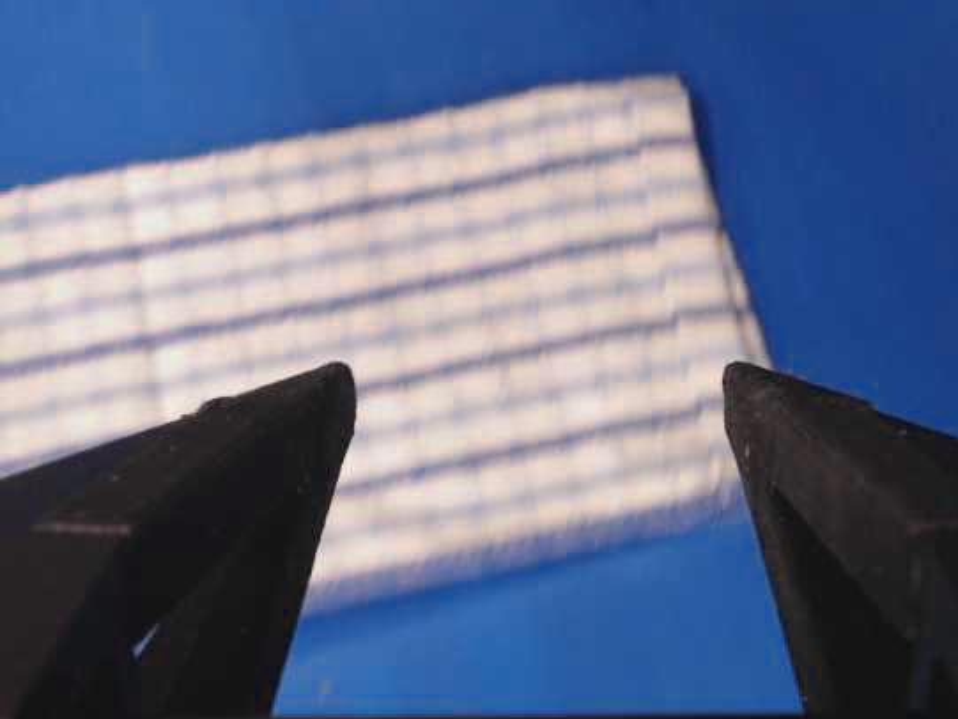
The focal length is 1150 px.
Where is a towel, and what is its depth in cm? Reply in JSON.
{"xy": [514, 262], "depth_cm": 33.0}
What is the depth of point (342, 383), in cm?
15.5
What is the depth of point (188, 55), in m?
0.346
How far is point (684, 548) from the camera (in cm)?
31.0
